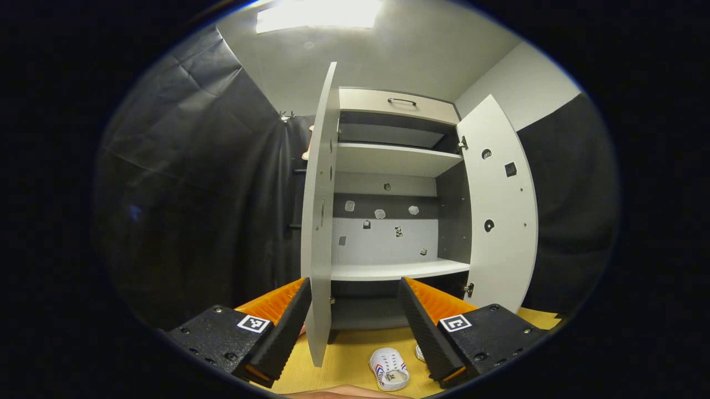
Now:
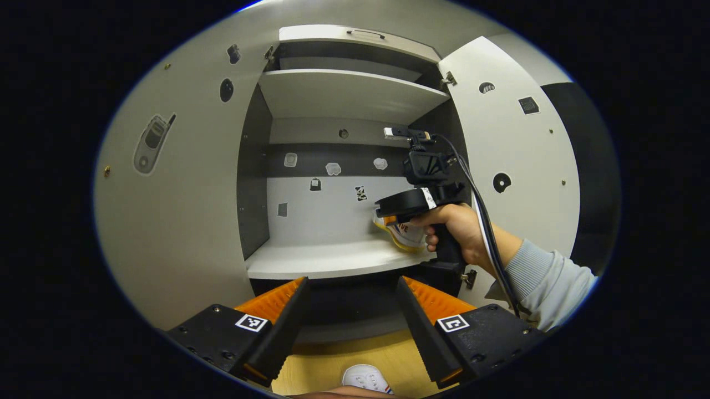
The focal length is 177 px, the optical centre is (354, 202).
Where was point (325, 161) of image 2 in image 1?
[374, 208]
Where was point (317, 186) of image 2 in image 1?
[368, 225]
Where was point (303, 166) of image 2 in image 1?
[358, 211]
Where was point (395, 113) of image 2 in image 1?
[425, 170]
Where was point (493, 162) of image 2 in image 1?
[485, 211]
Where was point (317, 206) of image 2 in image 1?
[367, 239]
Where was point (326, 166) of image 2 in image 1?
[375, 211]
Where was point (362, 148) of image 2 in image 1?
[401, 198]
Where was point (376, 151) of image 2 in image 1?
[411, 200]
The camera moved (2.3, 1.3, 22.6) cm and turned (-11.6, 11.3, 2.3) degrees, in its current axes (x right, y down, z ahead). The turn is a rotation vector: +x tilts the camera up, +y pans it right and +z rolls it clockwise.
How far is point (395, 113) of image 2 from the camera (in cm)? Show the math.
Same point in image 1: (425, 170)
Lens distortion: too large to triangulate
Depth ≈ 49.4 cm
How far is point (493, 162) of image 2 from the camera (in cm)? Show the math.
Same point in image 1: (485, 211)
Lens distortion: too large to triangulate
Depth ≈ 26.5 cm
